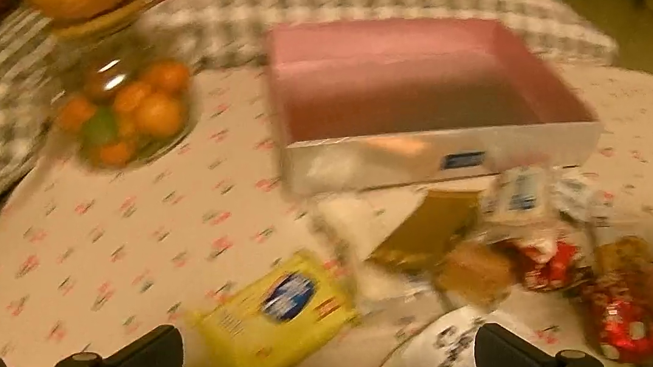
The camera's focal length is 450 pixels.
* **the yellow biscuit packet at column 276, row 321 camera depth (m):** 0.236
* **the yellow biscuit packet at column 276, row 321 longest visible dimension (m):** 0.080
